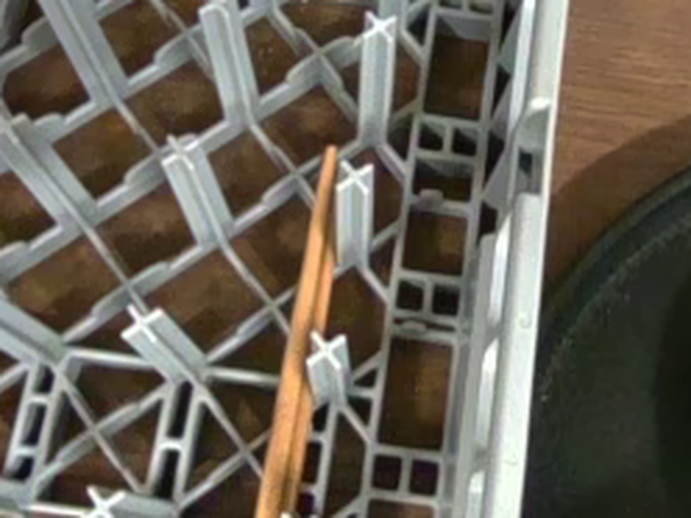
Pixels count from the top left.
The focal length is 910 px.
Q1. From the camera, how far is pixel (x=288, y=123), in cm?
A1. Somewhere near 37.9 cm.

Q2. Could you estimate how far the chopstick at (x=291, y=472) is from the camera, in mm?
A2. It's 317 mm away.

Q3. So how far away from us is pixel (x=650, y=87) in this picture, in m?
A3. That's 0.392 m.

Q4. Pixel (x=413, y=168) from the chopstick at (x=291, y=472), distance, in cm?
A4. Straight line: 12.8 cm.

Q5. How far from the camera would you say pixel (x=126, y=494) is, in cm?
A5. 31.5 cm.

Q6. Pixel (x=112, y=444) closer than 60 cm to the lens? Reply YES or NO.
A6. YES

